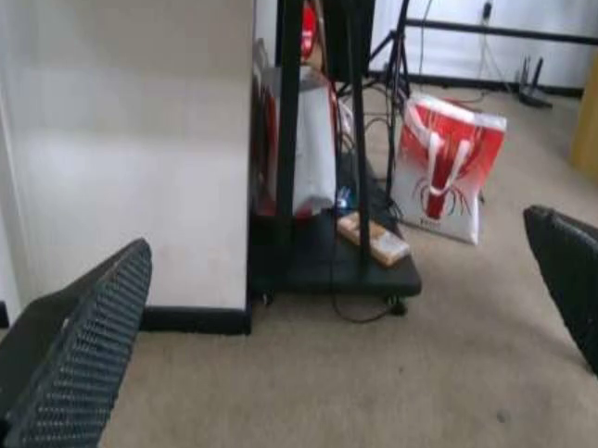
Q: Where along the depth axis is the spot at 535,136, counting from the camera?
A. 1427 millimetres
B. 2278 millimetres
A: B.
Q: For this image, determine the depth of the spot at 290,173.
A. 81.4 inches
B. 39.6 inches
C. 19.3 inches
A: B.
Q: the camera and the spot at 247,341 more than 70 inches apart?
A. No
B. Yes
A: A.
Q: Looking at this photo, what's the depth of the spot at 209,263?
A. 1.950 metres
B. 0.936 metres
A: B.
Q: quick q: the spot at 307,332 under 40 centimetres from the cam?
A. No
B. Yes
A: A.
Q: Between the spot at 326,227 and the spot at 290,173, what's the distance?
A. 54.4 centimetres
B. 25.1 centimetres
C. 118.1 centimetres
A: B.
